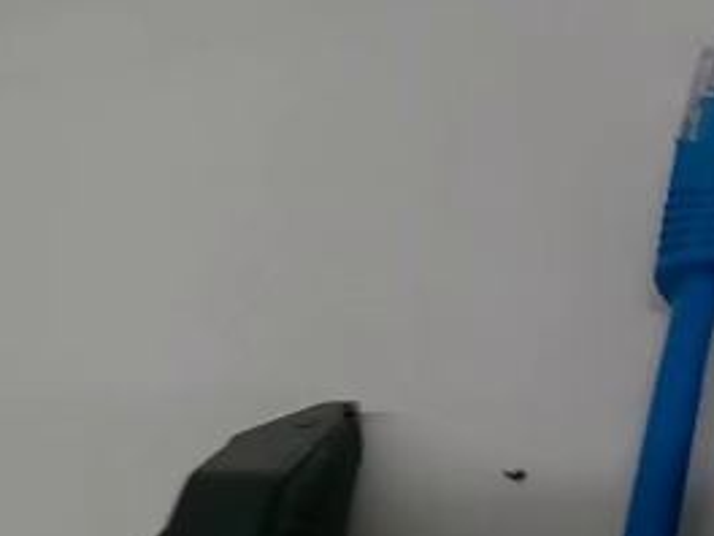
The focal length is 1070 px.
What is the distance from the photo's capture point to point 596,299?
0.111m

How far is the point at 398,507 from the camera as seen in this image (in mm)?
99

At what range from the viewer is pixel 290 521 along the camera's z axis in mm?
74

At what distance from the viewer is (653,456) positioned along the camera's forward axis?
3.48 inches

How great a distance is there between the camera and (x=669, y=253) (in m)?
0.103

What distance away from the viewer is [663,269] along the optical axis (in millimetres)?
102

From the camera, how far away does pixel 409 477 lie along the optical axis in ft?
0.330
